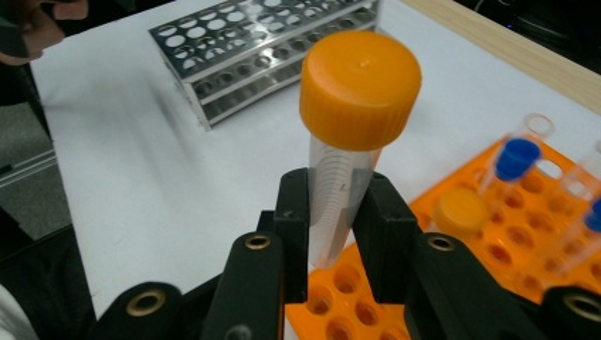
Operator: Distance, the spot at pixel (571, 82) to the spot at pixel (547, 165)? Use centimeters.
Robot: Estimated: 22.4 cm.
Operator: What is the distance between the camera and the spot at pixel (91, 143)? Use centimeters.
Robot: 34.3 cm or so.
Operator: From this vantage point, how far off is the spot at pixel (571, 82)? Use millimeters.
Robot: 378 mm, roughly.
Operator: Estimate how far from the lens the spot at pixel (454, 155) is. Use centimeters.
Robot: About 30.4 cm from the camera.
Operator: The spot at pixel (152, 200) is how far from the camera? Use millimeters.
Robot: 297 mm or so.
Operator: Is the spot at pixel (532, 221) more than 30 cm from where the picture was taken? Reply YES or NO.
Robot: NO
